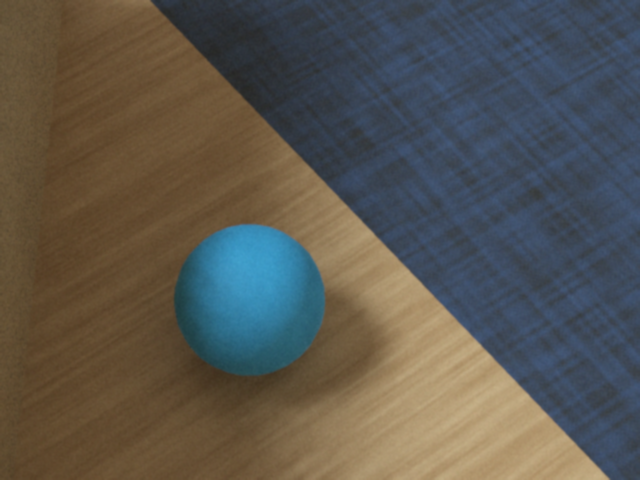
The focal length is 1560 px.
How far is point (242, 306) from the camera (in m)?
0.558
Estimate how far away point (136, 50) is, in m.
0.694
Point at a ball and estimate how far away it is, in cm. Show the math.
Pixel: (249, 300)
Edges: (174, 300), (324, 300)
Span in pixels = 324 − 174 = 150 px
True span ≈ 5.5 cm
Depth = focal length × true span / span in pixels = 1560 × 5.5 / 150 = 57.2 cm
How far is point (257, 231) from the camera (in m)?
0.575
